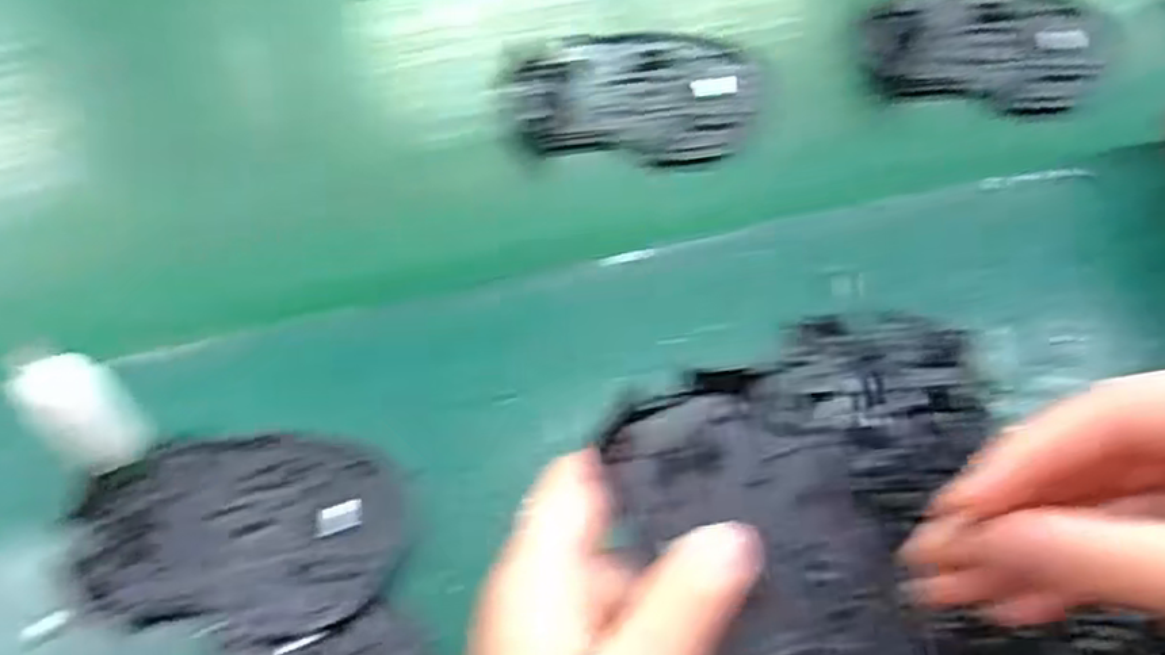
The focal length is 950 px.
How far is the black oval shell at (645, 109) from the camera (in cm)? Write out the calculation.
Edge pixels: (499, 96), (759, 96)
Physical size ~ 11.8 cm
Size in pixels = 759 - 499 = 260 px
Distance from the camera = focal length * physical size / size in pixels = 950 * 11.8 / 260 = 43.1 cm
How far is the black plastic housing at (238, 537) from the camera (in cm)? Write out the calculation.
Edge pixels: (70, 537), (410, 537)
Physical size ~ 12.1 cm
Size in pixels = 410 - 70 = 340 px
Distance from the camera = focal length * physical size / size in pixels = 950 * 12.1 / 340 = 33.8 cm
